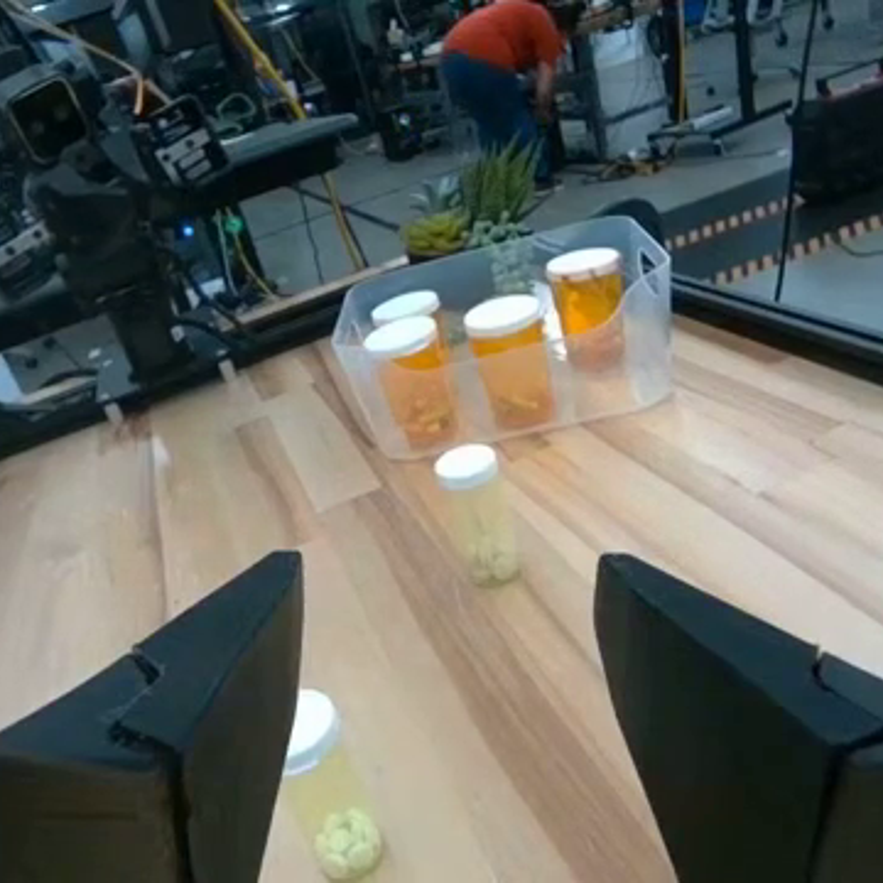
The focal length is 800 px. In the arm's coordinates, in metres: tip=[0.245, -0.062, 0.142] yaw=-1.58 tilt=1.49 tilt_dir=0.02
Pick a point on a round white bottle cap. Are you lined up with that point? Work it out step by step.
Round white bottle cap: at (403, 339)
Going straight down, the gripper lands: below the image
Gap right in the image ~ -0.024 m
Gap up in the image ~ 0.370 m
Image right, in the arm's axes = (cos(yaw), sin(yaw)) = (cos(-1.58), sin(-1.58)) = (-0.009, -1.000)
Image up, in the arm's axes = (-sin(yaw), cos(yaw)) = (1.000, -0.009)
Move = gap right * image right + gap up * image up = -0.024 * (-0.009, -1.000) + 0.370 * (1.000, -0.009) = (0.370, 0.021) m
New position = tip + move = (0.245, -0.062) + (0.370, 0.021) = (0.615, -0.041) m
Length of the move = sqrt(0.370**2 + 0.021**2) = 0.371 m
Lined up (within 0.02 m)? 0.371 >= 0.02, so no
